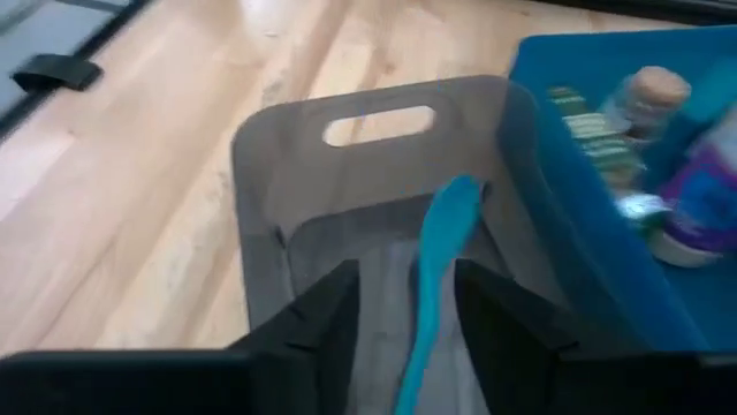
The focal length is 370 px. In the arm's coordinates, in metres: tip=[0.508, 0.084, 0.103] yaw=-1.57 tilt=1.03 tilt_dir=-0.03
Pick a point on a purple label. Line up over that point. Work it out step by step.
Purple label: at (699, 194)
Going straight down, the gripper lands at: (385, 364)
Error right in the image: about 0.153 m
Error up in the image: about 0.066 m
Image right, in the arm's axes = (cos(yaw), sin(yaw)) = (cos(-1.57), sin(-1.57)) = (0.001, -1.000)
Image up, in the arm's axes = (-sin(yaw), cos(yaw)) = (1.000, 0.001)
Move = error right * image right + error up * image up = 0.153 * (0.001, -1.000) + 0.066 * (1.000, 0.001) = (0.066, -0.153) m
New position = tip + move = (0.508, 0.084) + (0.066, -0.153) = (0.574, -0.069) m
Length of the move = sqrt(0.066^2 + (-0.153)^2) = 0.167 m
Lined up before the move (within 0.02 m)? 0.167 >= 0.02, so no
